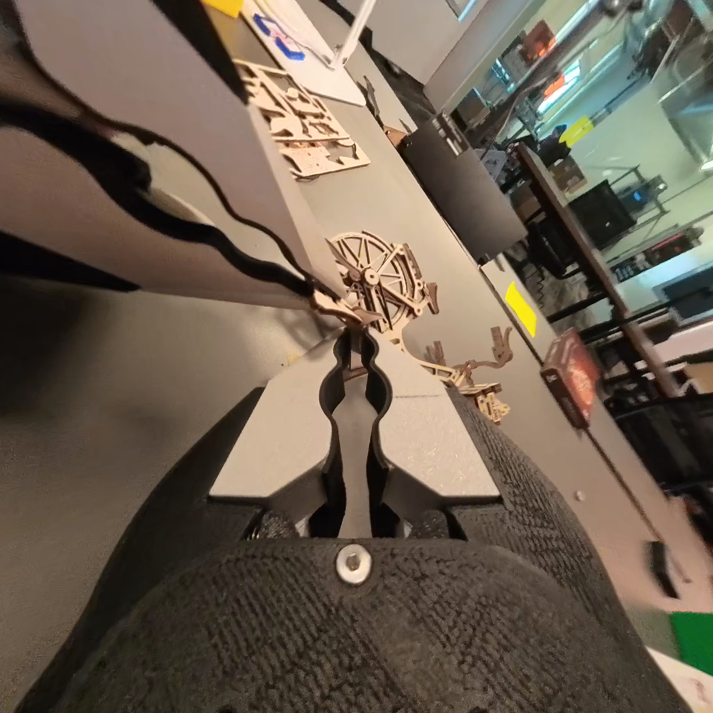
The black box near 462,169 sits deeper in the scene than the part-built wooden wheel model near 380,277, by 0.311 m.
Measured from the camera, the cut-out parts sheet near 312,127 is 0.280 m away.
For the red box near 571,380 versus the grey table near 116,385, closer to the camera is the grey table.
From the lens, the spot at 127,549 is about 0.056 m away.
